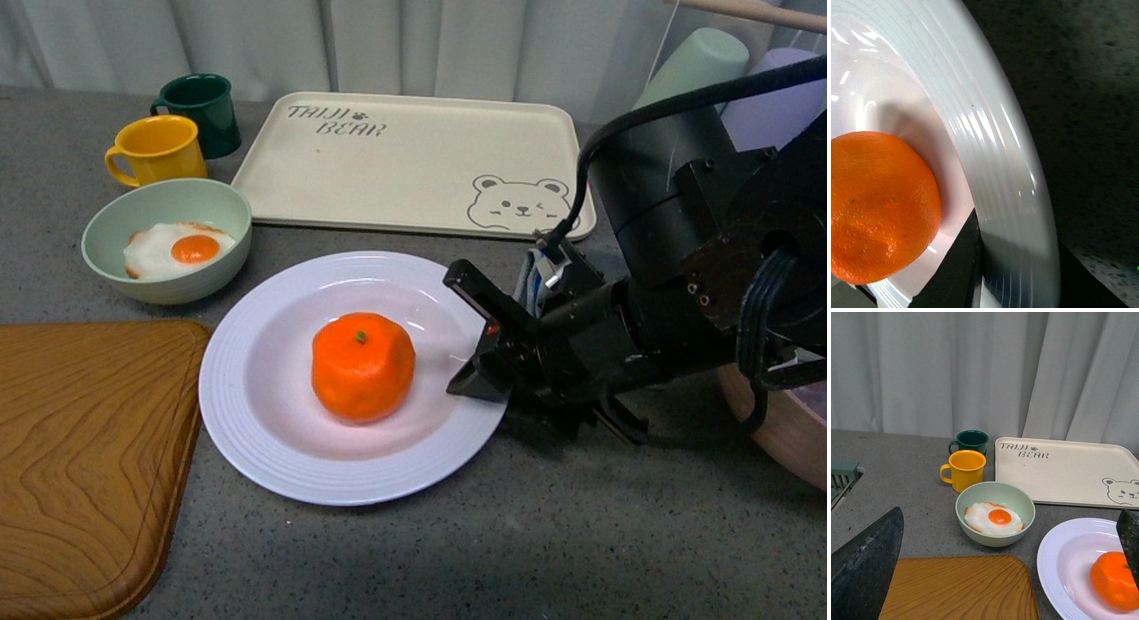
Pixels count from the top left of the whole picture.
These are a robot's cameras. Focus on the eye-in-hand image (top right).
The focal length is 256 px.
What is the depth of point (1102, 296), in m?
0.060
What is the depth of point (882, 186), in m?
0.110
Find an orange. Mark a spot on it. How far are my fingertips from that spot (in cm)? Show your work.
Where the fingertips would meet: pixel (995, 214), depth ≈ 10.0 cm
Orange: pixel (867, 205), depth ≈ 10.5 cm
Forward = object depth - fingertip depth = 10.5 - 10.0 = 0.5 cm
Right of the fingertips ≈ -5.3 cm
Down from the fingertips ≈ -0.2 cm
Distance = √(forward² + right² + down²) = √(0.5² + (-5.3)² + (-0.2)²) = 5.3 cm
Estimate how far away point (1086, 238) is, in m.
0.099
